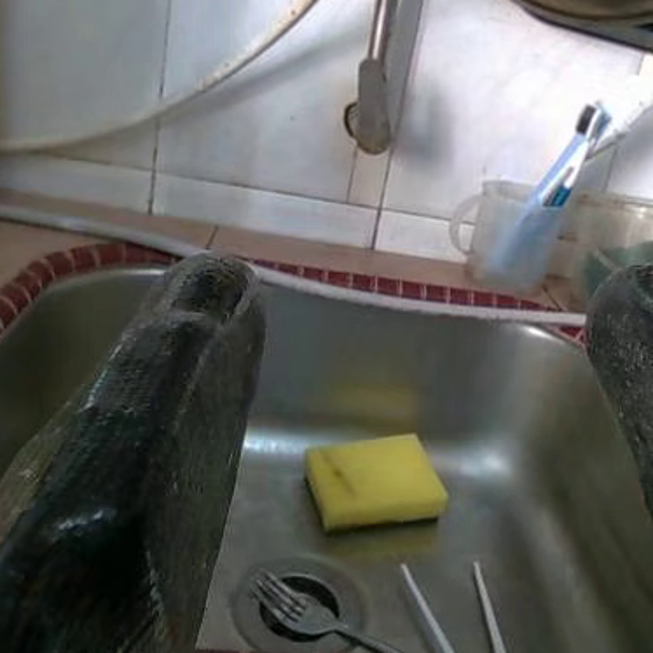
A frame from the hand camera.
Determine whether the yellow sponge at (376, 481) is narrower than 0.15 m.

Yes.

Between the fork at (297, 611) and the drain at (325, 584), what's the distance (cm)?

Roughly 3.0 cm.

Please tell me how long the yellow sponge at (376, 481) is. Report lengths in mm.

I'd say 96 mm.

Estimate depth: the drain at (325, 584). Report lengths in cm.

The drain at (325, 584) sits about 46.4 cm away.

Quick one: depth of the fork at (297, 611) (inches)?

Estimated at 17.3 in.

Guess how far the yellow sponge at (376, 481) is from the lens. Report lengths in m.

That's 0.524 m.

